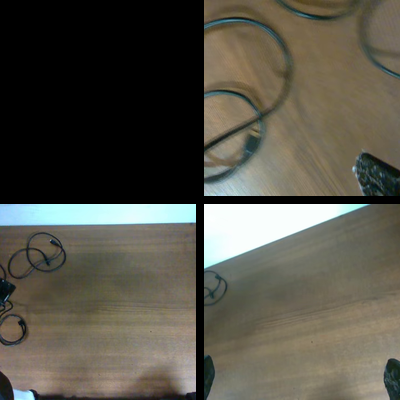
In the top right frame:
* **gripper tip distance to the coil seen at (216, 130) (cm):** 15.4
